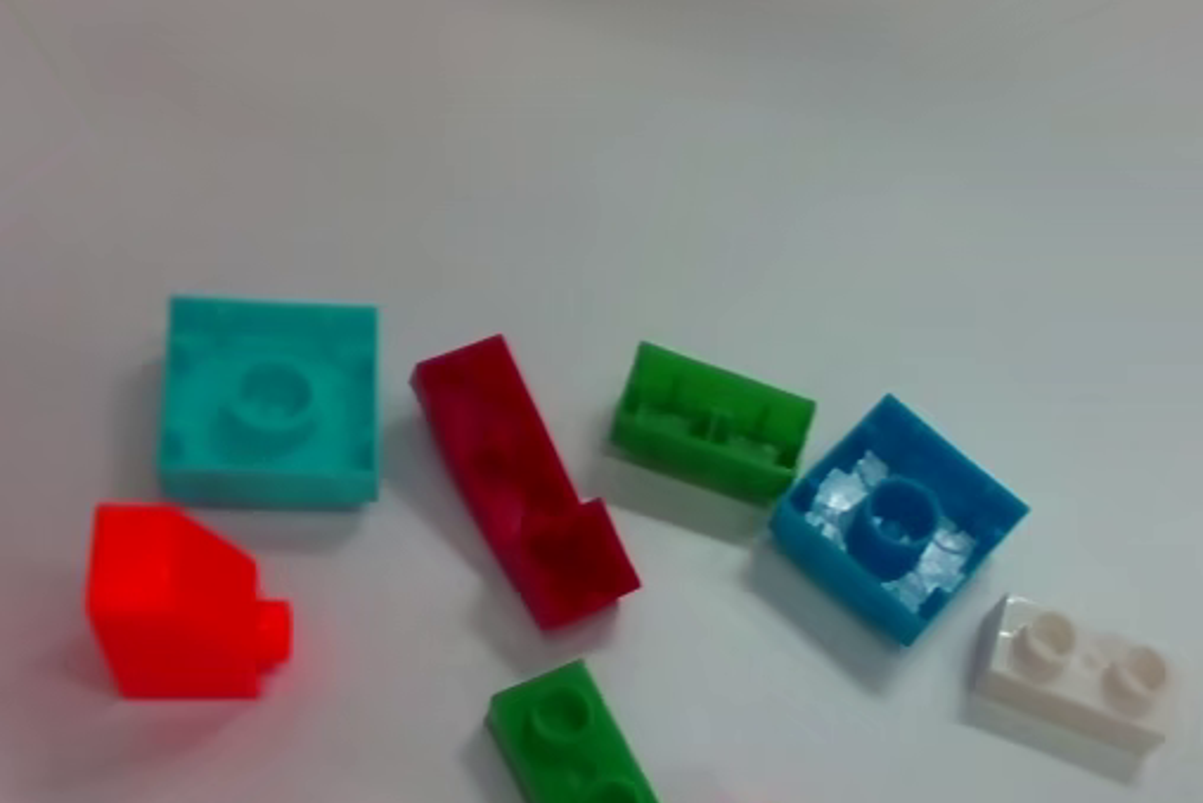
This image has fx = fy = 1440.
Q1. Give me the width of the blue block @ (893, 519), please. Give it in centimetres. Number only.
A1. 3.1

